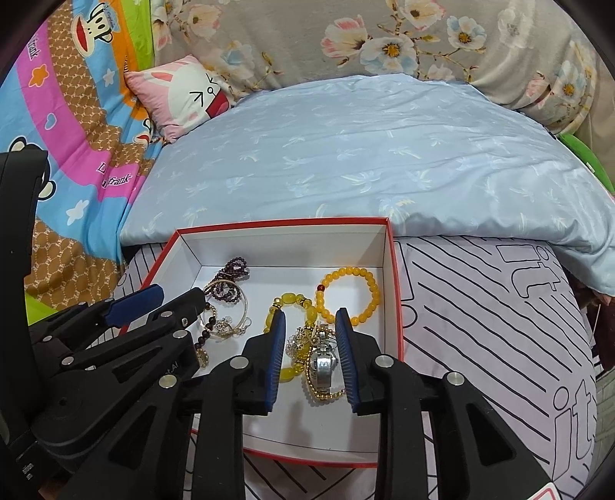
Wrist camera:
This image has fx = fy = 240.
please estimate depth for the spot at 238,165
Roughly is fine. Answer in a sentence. The distance from the camera to the spot at 238,165 is 15in.
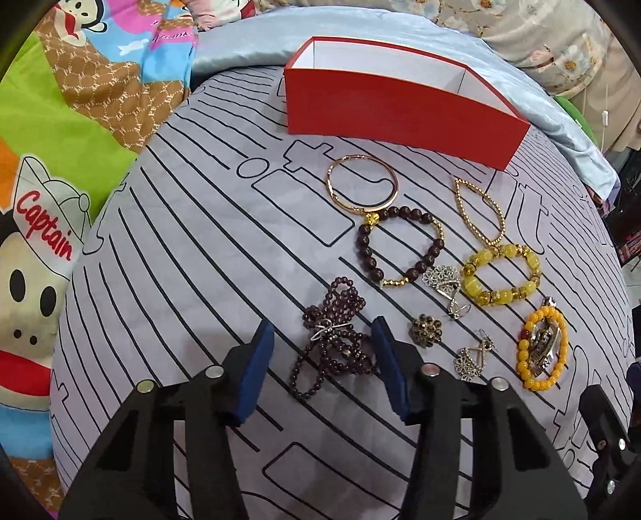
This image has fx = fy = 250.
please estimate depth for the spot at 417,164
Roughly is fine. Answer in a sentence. The distance from the camera to the spot at 417,164 is 7in.
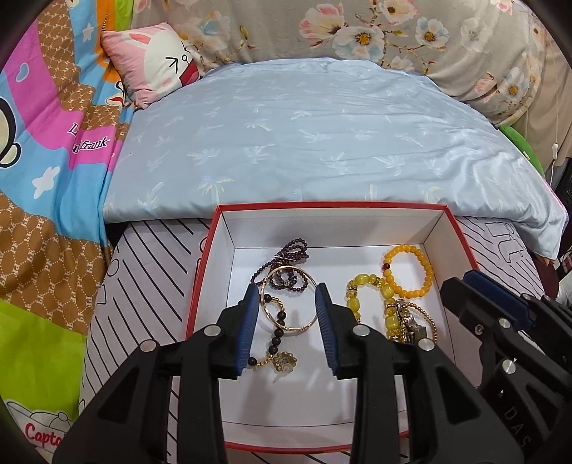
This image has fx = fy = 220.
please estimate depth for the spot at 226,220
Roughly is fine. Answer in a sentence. The distance from the camera to the spot at 226,220 is 8in.
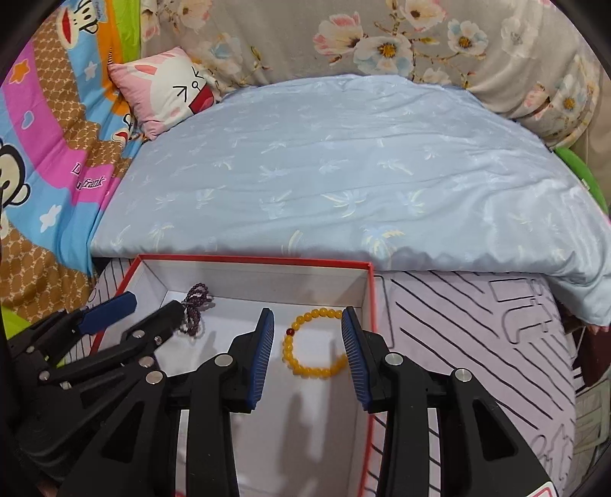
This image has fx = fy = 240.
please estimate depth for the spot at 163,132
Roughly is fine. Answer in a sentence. The distance from the camera to the spot at 163,132 is 23in.
